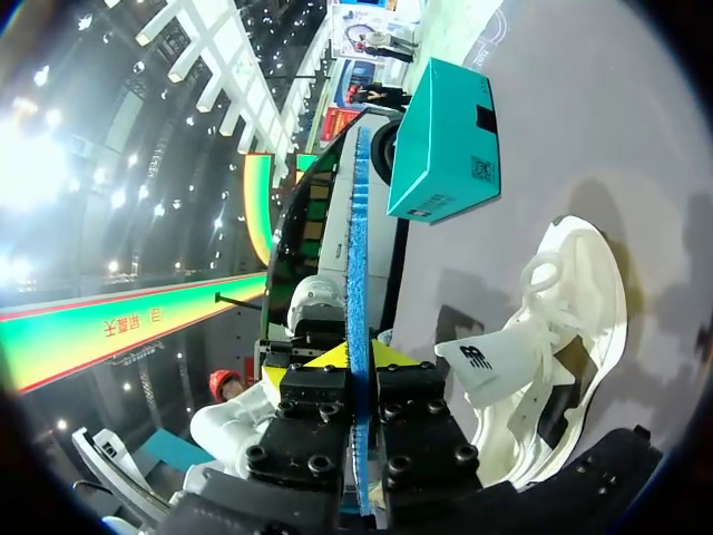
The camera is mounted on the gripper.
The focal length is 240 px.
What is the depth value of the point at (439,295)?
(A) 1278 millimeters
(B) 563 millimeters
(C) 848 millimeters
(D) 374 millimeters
B

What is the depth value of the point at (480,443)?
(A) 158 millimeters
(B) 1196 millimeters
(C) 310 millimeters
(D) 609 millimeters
A

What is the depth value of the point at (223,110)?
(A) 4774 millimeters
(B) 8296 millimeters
A

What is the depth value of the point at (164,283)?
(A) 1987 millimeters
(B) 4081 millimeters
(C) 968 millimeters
B

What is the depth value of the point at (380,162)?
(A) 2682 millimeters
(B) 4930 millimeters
A

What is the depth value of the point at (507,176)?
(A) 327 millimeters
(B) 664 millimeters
A

